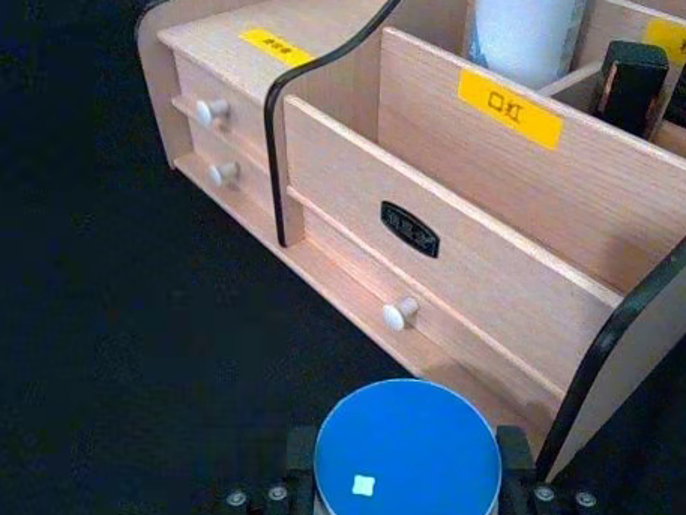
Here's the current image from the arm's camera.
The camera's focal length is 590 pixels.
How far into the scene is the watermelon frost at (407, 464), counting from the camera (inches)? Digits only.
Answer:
5.7
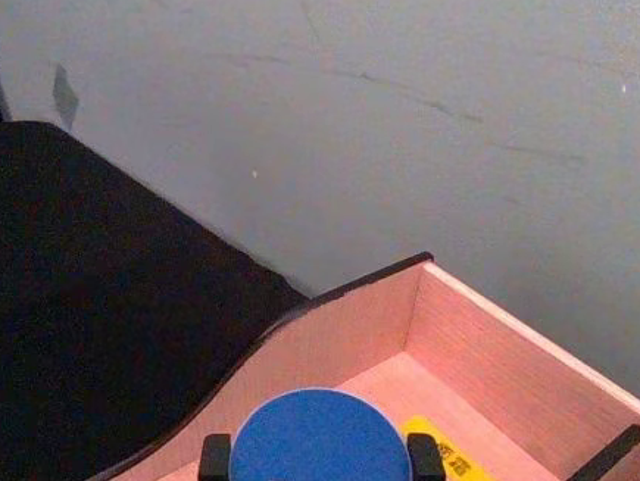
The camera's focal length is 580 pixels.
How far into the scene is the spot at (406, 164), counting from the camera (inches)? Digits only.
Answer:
13.7
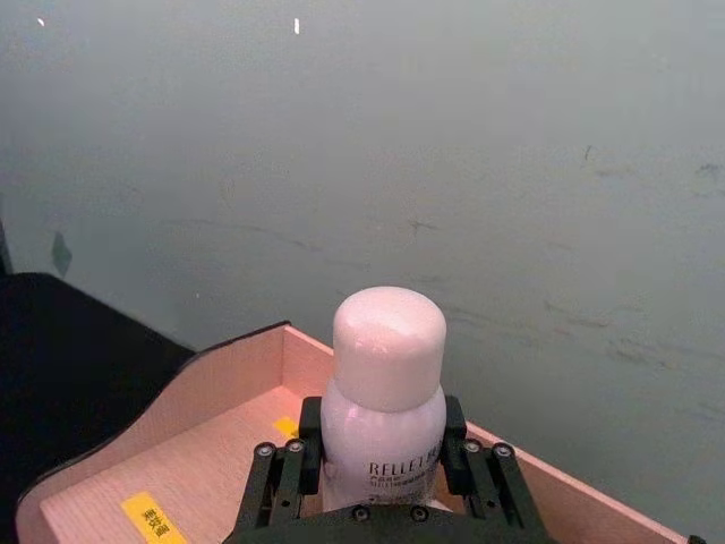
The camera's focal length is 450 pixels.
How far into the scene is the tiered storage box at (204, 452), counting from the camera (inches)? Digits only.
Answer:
11.3
